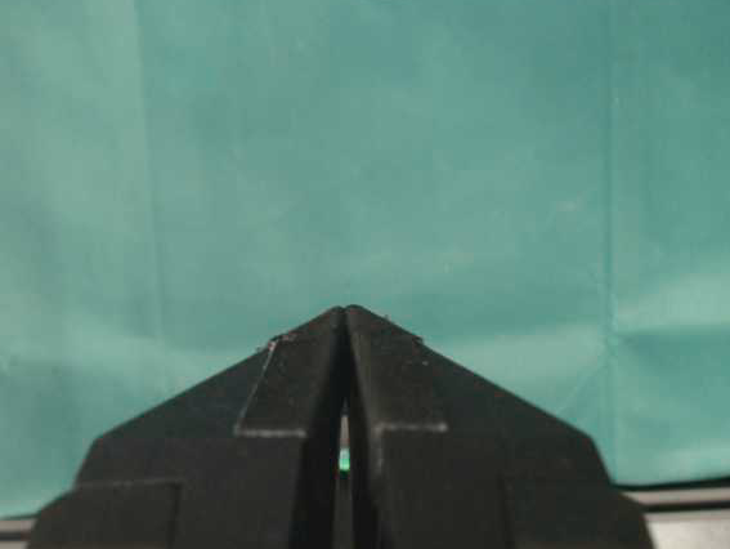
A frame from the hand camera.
Distance from the spot at pixel <295, 4> to the spot at pixel <363, 152>? Answer in centimeters. Roughly is fine. Format: JSON

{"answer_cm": 8}

Camera-to-spot at pixel <334, 160> range? Answer in centimeters. Roughly is fine. Format: JSON

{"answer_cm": 40}

Camera-wise, the spot at pixel <108, 452> or the spot at pixel <363, 152>, which is closer? Format: JSON

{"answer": "spot at pixel <108, 452>"}

Say the depth of the spot at pixel <707, 236>. Answer in centimeters. Roughly is fine. Format: JSON

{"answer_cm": 42}

Give the 3D distance separating the spot at pixel <486, 208> and the spot at pixel <108, 452>. Answer in centimeters. Roughly is fine. Format: JSON

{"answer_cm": 34}

Roughly how far is the spot at pixel <529, 21> from the spot at pixel <707, 236> in the actual scene? Answer in centimeters. Roughly is fine. Format: JSON

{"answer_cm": 14}

how far away is the spot at pixel <529, 21> from the camera in this shot
Answer in centimeters. Roughly is fine. Format: JSON

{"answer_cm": 39}

